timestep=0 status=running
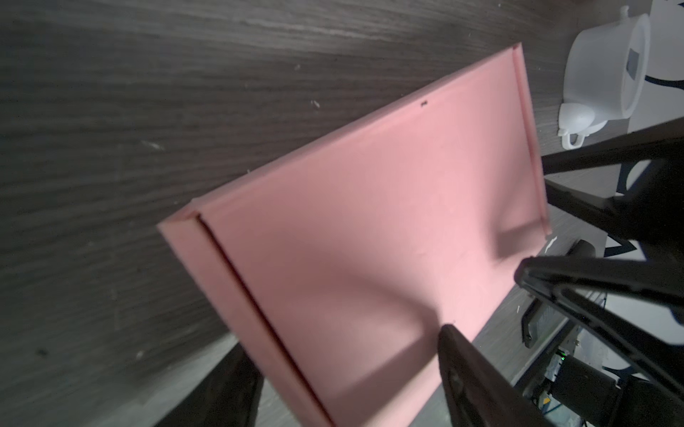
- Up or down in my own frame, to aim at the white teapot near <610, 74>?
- up
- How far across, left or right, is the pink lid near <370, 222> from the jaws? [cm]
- 0.7 centimetres to the right
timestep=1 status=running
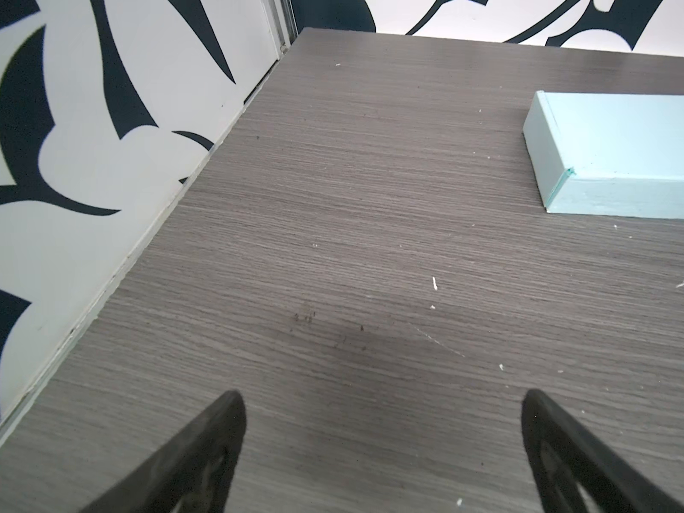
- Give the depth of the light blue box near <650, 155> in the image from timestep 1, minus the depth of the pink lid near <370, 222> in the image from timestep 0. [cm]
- 14.6 centimetres
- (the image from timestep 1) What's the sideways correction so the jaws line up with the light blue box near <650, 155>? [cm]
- 21.4 centimetres to the right
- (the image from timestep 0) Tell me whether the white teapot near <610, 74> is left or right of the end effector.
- right
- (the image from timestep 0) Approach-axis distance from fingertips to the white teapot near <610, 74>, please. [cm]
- 17.6 centimetres
